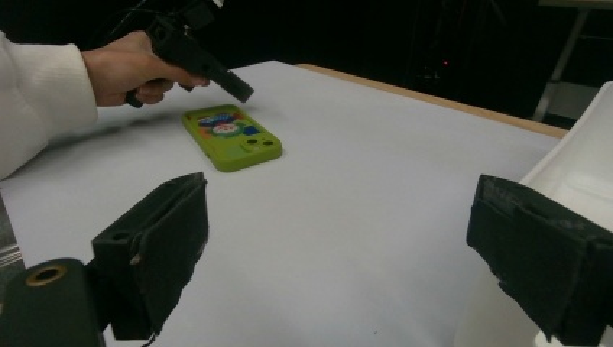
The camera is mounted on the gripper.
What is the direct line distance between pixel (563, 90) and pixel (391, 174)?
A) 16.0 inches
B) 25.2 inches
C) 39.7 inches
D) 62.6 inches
D) 62.6 inches

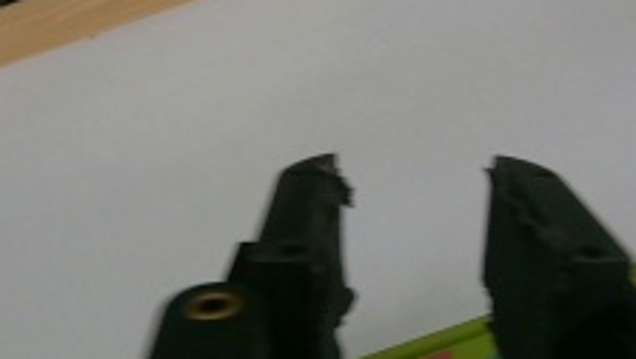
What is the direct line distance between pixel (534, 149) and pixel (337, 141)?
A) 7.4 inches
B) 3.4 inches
B) 3.4 inches

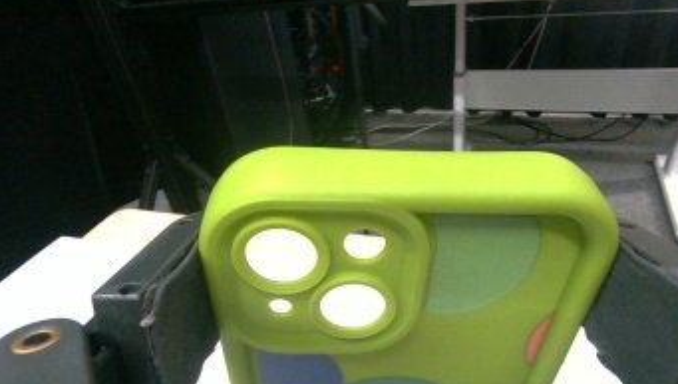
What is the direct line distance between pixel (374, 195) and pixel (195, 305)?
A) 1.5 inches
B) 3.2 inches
A) 1.5 inches

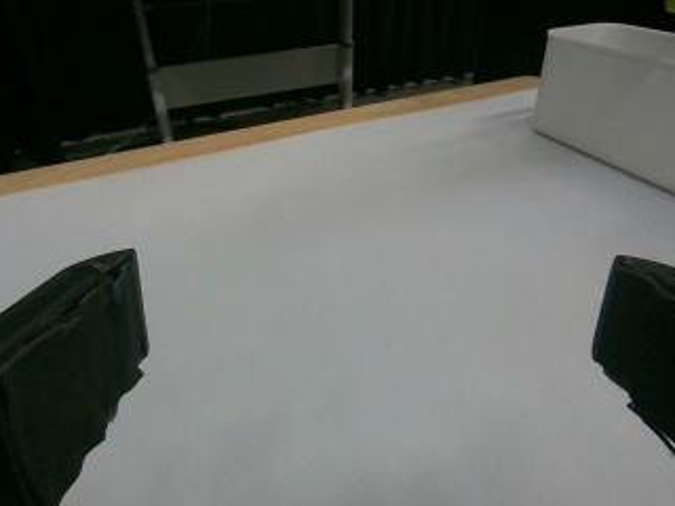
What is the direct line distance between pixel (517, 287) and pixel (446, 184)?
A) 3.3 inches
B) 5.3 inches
B) 5.3 inches

